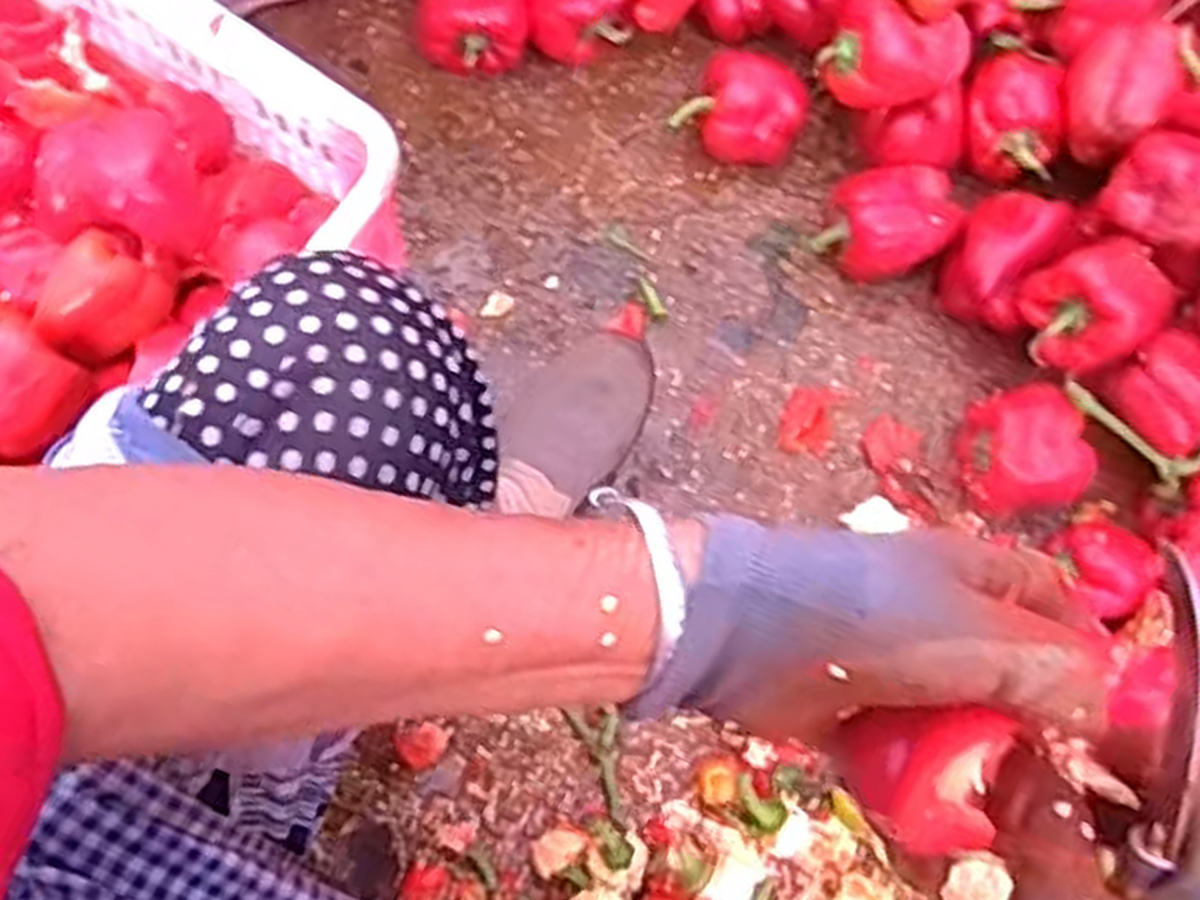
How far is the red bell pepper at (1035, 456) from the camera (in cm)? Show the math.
Edge pixels: (955, 454), (1097, 454)
Real size ≈ 10.2 cm
Size in pixels = 1097 - 955 = 142 px
Focal length ≈ 1140 px
Distance = focal length × real size / size in pixels = 1140 × 10.2 / 142 = 81.9 cm
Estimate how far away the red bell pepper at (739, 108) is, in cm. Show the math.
Edge pixels: (780, 60), (713, 159)
Real size ≈ 9.4 cm
Size in pixels = √((780 - 713)² + (159 - 60)²) = 120 px
Distance = focal length × real size / size in pixels = 1140 × 9.4 / 120 = 89.3 cm
